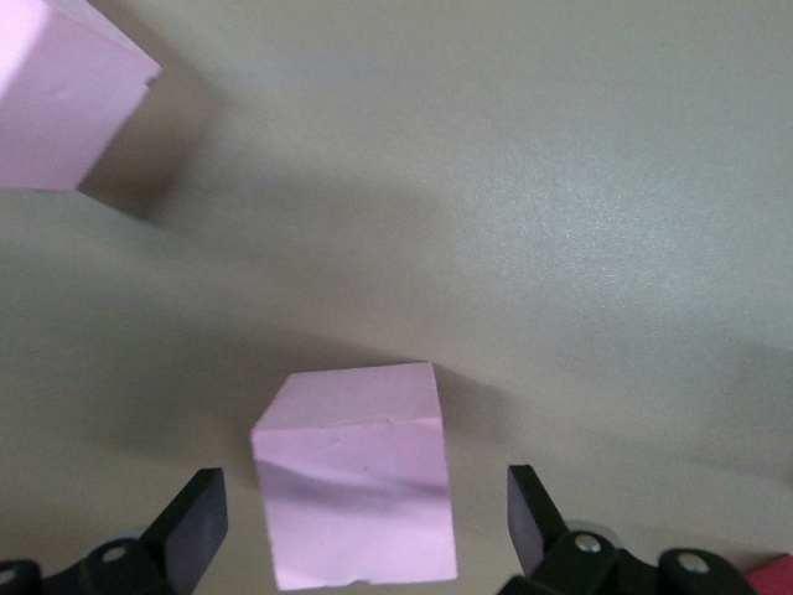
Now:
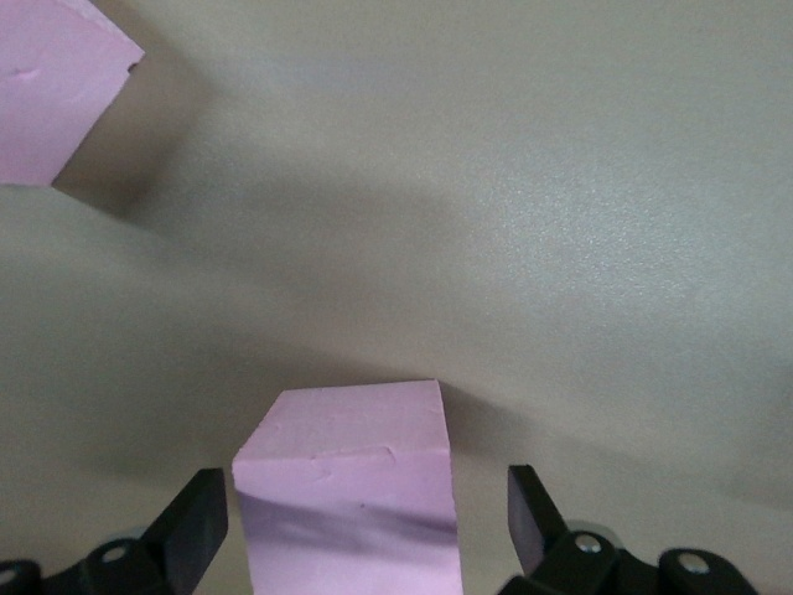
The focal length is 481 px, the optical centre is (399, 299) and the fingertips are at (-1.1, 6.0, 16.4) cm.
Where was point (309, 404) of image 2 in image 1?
[315, 384]
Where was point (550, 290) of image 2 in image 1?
[531, 279]
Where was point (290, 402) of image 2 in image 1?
[298, 383]
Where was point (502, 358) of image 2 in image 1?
[489, 341]
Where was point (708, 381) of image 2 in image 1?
[673, 359]
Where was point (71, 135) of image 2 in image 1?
[96, 145]
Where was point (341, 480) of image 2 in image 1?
[347, 446]
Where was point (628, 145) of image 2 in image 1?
[600, 148]
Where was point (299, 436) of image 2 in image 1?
[308, 411]
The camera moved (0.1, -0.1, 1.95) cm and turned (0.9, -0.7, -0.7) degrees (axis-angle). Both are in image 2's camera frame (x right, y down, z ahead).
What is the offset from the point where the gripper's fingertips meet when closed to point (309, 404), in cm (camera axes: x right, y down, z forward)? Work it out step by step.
In image 1: (315, 384)
Lens distortion: small, but there's too little parallax to triangulate reliably
Depth ≈ 17.3 cm
Right of the camera = (x − centre x) × depth / focal length = (309 − 399) × 17.3 / 481 = -3.2 cm
Down from the camera = (y − centre y) × depth / focal length = (404 − 299) × 17.3 / 481 = 3.8 cm
From the fingertips = (right, down, depth) − fingertips = (-3.2, 3.8, 17.3) − (-1.1, 6.0, 16.4) = (-2.1, -2.2, 0.9) cm
Would closing now pinch that exact spot? no
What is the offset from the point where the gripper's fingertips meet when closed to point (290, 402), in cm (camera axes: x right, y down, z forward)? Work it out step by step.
In image 1: (298, 383)
Lens distortion: small
Corrected for the turn = (298, 383) rotated by (-0.9, 0.7, 0.7) degrees = (303, 389)
Shift in x = 303 − 290 = 13 px
Pixels from centre = 303 − 399 = -96 px
Depth = (focal length × move right − pixels from centre × move ahead) / shift = (481 × 0.1 − (-96) × 1.95) / 13 = (48.1 − (-187.2)) / 13 = 235.3 / 13 = 18.1 cm
Right of the camera = (x − centre x) × depth / focal length = (290 − 399) × 18.1 / 481 = -4.1 cm
Down from the camera = (y − centre y) × depth / focal length = (402 − 299) × 18.1 / 481 = 3.9 cm
From the fingertips = (right, down, depth) − fingertips = (-4.1, 3.9, 18.1) − (-1.1, 6.0, 16.4) = (-3.0, -2.1, 1.7) cm
Would closing now pinch that exact spot? no
